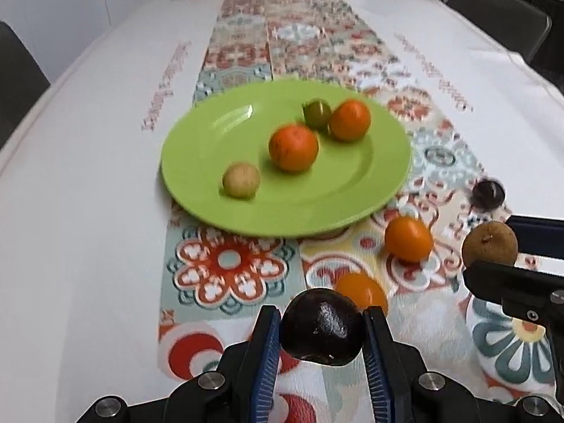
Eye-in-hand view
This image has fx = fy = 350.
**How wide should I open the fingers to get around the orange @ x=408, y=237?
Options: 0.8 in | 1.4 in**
1.4 in

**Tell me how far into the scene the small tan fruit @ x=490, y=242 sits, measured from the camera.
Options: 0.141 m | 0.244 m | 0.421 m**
0.141 m

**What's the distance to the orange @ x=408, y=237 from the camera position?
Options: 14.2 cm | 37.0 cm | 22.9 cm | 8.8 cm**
22.9 cm

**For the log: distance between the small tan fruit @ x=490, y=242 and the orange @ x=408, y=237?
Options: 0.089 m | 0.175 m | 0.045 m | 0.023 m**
0.089 m

